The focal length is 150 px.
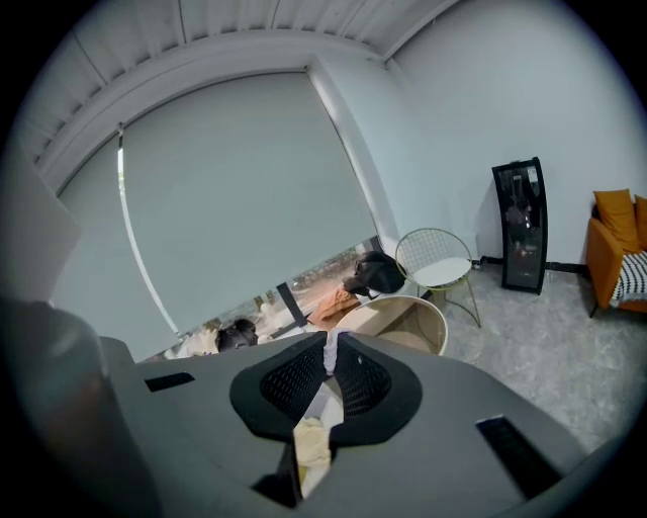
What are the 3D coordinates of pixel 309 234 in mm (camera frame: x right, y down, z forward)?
(-150, -170, 1035)

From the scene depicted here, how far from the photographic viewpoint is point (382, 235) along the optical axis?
1.26 m

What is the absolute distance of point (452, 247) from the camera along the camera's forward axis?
3.579 feet

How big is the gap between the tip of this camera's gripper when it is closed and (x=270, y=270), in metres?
0.93

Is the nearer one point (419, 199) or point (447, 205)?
point (419, 199)

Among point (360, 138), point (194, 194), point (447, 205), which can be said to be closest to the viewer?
point (194, 194)

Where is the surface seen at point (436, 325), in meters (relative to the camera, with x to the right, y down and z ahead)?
(0.532, 0.338, 0.651)

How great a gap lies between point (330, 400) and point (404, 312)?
68.2 cm

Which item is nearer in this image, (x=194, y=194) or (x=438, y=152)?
(x=194, y=194)

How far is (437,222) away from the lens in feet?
4.21

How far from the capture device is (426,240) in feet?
3.67

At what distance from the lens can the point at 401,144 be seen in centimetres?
105.5

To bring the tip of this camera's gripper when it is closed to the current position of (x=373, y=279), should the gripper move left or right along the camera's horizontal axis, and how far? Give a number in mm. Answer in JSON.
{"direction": "right", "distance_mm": 303}

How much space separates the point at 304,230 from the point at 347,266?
25.83 inches

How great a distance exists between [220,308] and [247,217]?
61.0cm

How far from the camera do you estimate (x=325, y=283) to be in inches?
56.34

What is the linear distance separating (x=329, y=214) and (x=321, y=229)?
0.12m

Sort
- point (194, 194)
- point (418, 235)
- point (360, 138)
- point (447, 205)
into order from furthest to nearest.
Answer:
1. point (447, 205)
2. point (418, 235)
3. point (360, 138)
4. point (194, 194)

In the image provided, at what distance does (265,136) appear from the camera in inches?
33.02

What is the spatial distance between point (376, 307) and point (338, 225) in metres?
0.66

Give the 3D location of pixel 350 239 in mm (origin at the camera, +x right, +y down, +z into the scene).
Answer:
(145, -152, 1164)

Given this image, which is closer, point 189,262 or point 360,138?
point 189,262

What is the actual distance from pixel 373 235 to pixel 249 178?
102.2cm

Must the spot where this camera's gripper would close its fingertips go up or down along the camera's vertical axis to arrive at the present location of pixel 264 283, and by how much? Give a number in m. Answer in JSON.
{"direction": "down", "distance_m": 0.109}

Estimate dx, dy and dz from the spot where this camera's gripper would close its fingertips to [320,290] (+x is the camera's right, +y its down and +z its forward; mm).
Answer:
(-92, 245, 1290)

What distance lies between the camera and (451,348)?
791 millimetres

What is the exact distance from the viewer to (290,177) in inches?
37.17
